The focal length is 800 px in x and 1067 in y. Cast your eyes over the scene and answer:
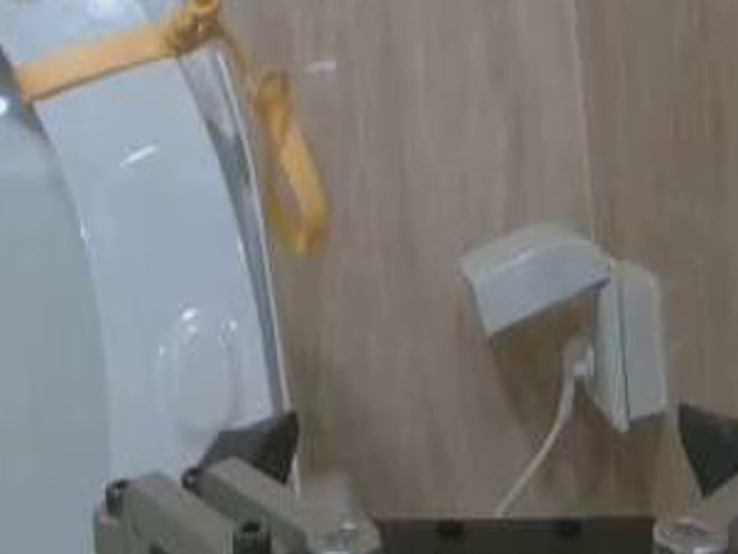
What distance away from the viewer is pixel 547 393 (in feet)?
2.538

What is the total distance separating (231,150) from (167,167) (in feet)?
0.111

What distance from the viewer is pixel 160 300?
0.411m

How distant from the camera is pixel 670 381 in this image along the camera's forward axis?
0.636m

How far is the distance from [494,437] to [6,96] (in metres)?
0.491

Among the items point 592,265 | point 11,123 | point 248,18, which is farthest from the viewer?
point 248,18

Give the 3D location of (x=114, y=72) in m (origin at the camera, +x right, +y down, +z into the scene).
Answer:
(-0.130, -0.080, 0.422)

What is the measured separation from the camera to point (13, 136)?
465 millimetres

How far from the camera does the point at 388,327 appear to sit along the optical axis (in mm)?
767

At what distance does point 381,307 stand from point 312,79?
0.573 ft

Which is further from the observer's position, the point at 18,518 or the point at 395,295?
the point at 395,295

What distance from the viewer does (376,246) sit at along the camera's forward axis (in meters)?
0.764

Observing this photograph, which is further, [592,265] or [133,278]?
[592,265]

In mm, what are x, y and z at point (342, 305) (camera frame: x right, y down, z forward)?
(-23, 19, 763)

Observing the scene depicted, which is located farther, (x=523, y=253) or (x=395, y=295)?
(x=395, y=295)

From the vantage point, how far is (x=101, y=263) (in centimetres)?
41.4

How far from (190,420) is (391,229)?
387 mm

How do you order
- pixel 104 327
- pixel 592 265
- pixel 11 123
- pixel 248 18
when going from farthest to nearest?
pixel 248 18 > pixel 592 265 > pixel 11 123 > pixel 104 327

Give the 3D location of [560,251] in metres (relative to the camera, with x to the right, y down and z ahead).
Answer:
(0.151, -0.015, 0.614)

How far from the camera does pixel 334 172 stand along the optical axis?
2.480 ft

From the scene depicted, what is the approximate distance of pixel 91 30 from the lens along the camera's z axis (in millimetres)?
427

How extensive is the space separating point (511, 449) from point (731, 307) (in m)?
0.299

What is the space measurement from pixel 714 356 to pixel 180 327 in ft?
1.227
